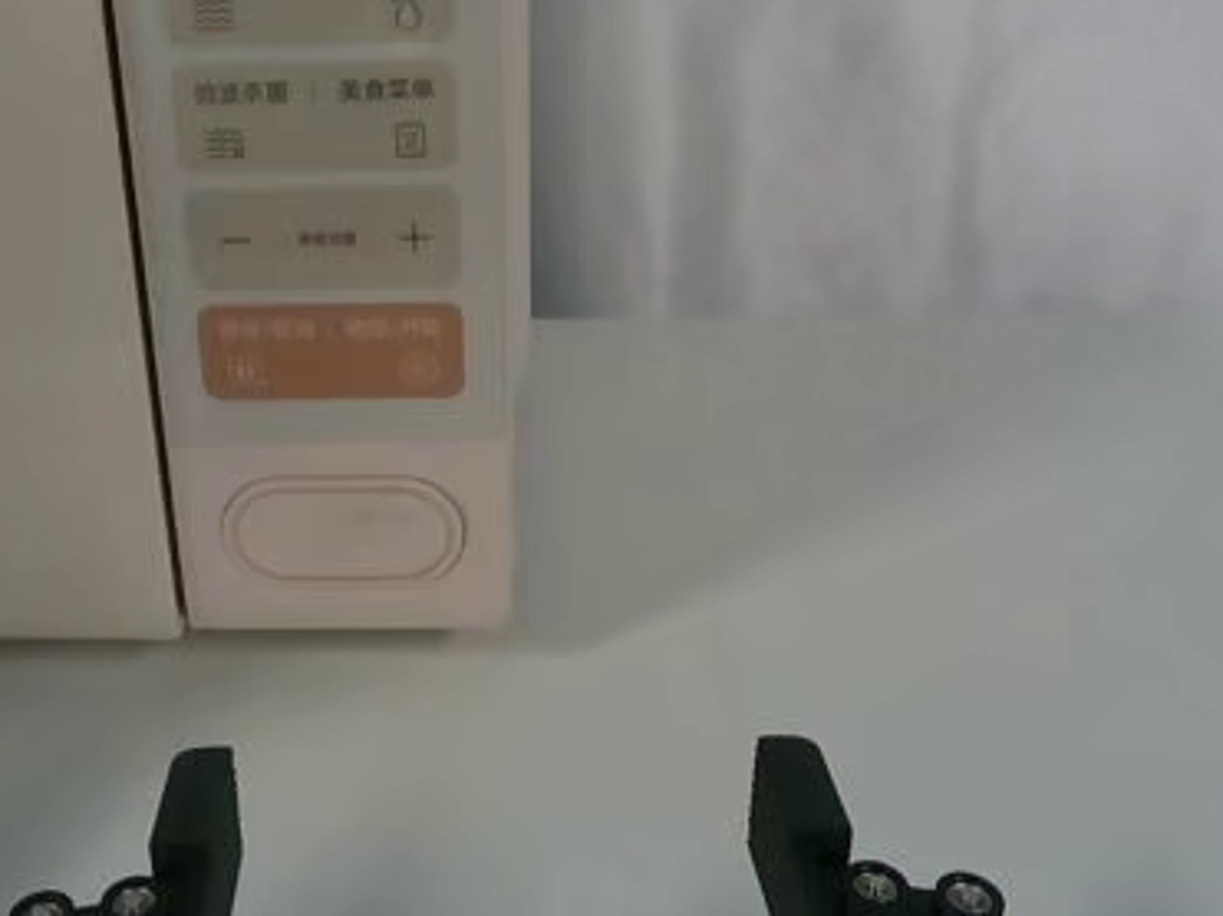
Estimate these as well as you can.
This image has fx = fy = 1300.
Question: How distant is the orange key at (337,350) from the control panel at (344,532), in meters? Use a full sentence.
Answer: The control panel at (344,532) and the orange key at (337,350) sit about 0.047 m from each other.

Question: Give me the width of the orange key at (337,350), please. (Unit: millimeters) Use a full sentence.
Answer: In reality, the orange key at (337,350) is 22 mm wide.

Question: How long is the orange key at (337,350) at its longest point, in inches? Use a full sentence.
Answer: The true length of the orange key at (337,350), not its pixel size, is 2.3 in.

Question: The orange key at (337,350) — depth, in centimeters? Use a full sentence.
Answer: From where the picture was taken, the orange key at (337,350) is about 28.7 cm away.

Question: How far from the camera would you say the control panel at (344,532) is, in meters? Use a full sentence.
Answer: The camera sees the control panel at (344,532) at a depth of 0.307 m.

